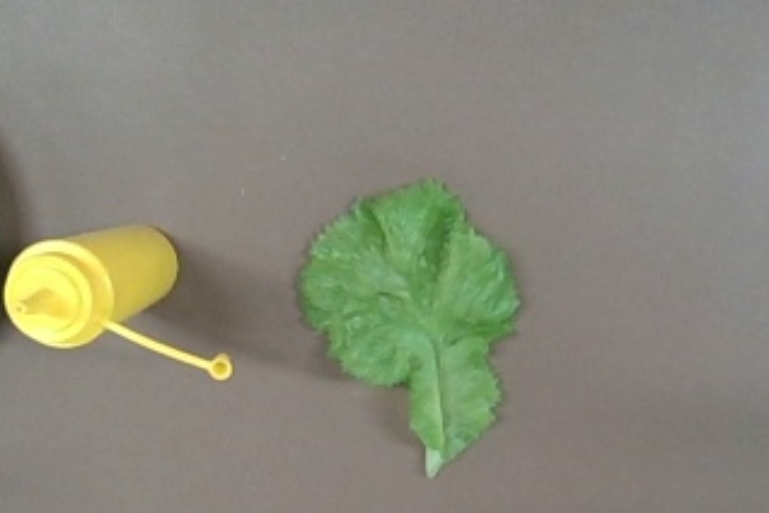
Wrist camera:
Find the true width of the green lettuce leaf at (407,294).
140 mm
